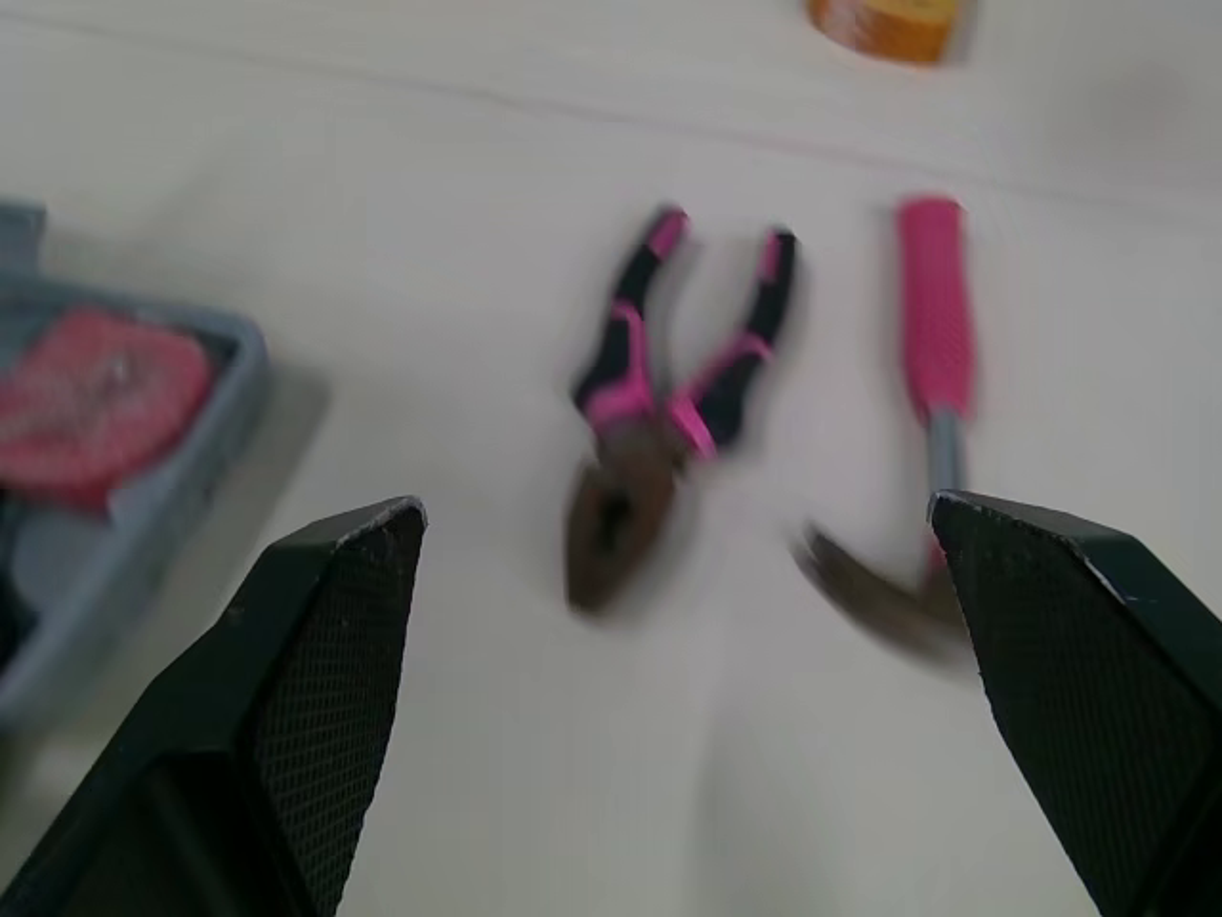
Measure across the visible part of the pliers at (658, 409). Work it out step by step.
Actual span ≈ 4.8 cm
Endpoints: (579, 378), (735, 440)
Span in the image = sqrt((735 - 579)^2 + (440 - 378)^2) = 168 px
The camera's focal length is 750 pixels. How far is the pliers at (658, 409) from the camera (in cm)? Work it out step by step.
Depth = focal length * actual span / span in the image = 750 * 4.8 / 168 = 21.4 cm
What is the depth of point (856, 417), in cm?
22.1
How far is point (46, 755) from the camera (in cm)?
15.7
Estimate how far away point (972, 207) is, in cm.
28.5
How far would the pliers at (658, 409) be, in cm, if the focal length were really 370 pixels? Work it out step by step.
Depth = focal length * actual span / span in the image = 370 * 4.8 / 168 = 10.6 cm
